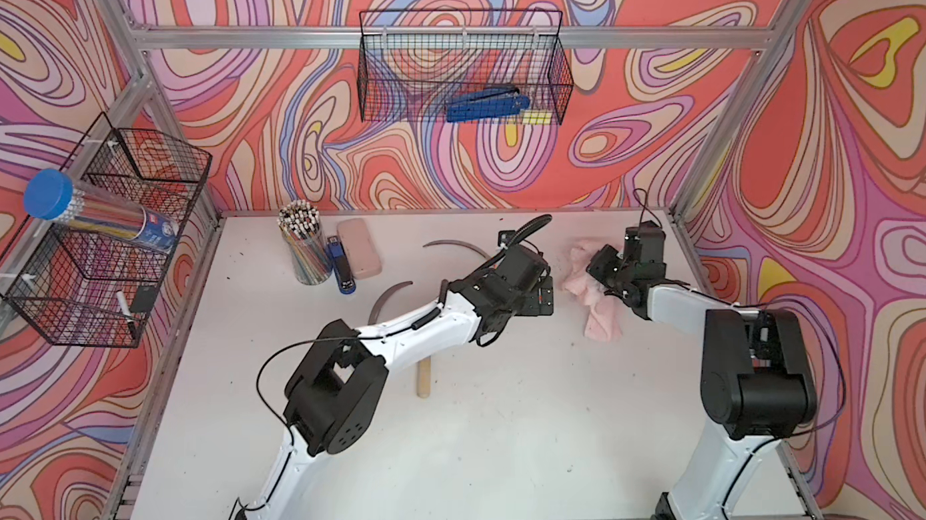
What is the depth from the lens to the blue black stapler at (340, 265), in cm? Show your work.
Edge pixels: (332, 235), (349, 295)
Actual size ≈ 14.7 cm
Size in pixels = √((349 − 332)² + (295 − 235)²) = 62 px
Focal length ≈ 490 px
Distance from the camera = focal length × actual size ÷ size in pixels = 490 × 14.7 ÷ 62 = 116.2 cm
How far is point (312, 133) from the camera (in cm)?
109.8
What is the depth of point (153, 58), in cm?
94.6
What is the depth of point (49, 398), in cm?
73.3
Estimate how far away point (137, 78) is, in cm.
93.7
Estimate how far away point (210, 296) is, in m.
1.10
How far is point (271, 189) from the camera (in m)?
1.21
